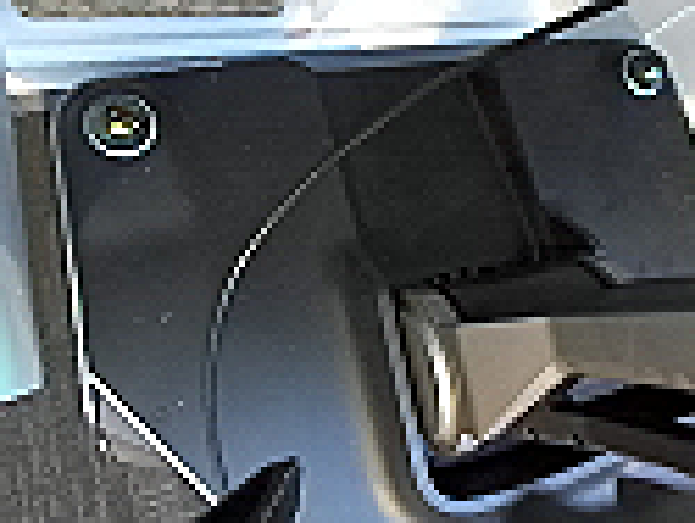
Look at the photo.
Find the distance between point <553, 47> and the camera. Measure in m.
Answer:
Around 0.540m
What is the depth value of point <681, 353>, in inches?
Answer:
Around 7.2in
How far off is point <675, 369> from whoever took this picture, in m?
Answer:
Around 0.184m
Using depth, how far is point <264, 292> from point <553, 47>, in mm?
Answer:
Around 411mm
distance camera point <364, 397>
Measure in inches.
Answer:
Around 15.4in
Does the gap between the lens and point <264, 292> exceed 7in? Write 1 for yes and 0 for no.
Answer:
1
